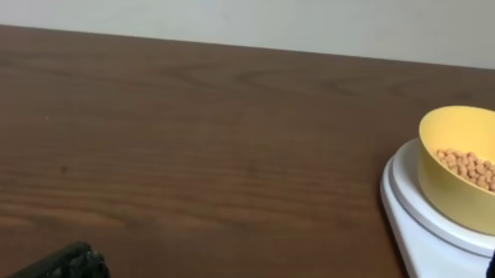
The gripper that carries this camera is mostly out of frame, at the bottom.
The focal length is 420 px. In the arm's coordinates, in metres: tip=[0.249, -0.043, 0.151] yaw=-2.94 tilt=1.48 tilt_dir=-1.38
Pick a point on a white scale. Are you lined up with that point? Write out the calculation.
White scale: at (445, 250)
Spot straight below the gripper: below the picture
Gap right in the picture ≈ 0.128 m
Gap up in the picture ≈ 0.143 m
Picture right, in the arm's axes = (cos(yaw), sin(yaw)) = (cos(-2.94), sin(-2.94)) = (-0.980, -0.200)
Picture up, in the arm's axes = (-sin(yaw), cos(yaw)) = (0.200, -0.980)
Move = gap right × picture right + gap up × picture up = 0.128 × (-0.980, -0.200) + 0.143 × (0.200, -0.980) = (-0.097, -0.166) m
Goal = tip + move = (0.249, -0.043) + (-0.097, -0.166) = (0.152, -0.209) m
Distance to move = √((-0.097)² + (-0.166)²) = 0.192 m
Lined up (within 0.02 m)? 0.192 ≥ 0.02, so no
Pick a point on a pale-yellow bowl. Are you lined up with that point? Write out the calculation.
Pale-yellow bowl: at (473, 129)
Spot straight below the gripper: below the picture
Gap right in the picture ≈ 0.169 m
Gap up in the picture ≈ 0.246 m
Picture right, in the arm's axes = (cos(yaw), sin(yaw)) = (cos(-2.94), sin(-2.94)) = (-0.980, -0.200)
Picture up, in the arm's axes = (-sin(yaw), cos(yaw)) = (0.200, -0.980)
Move = gap right × picture right + gap up × picture up = 0.169 × (-0.980, -0.200) + 0.246 × (0.200, -0.980) = (-0.116, -0.275) m
Goal = tip + move = (0.249, -0.043) + (-0.116, -0.275) = (0.133, -0.318) m
Distance to move = √((-0.116)² + (-0.275)²) = 0.298 m
Lined up (within 0.02 m)? 0.298 ≥ 0.02, so no
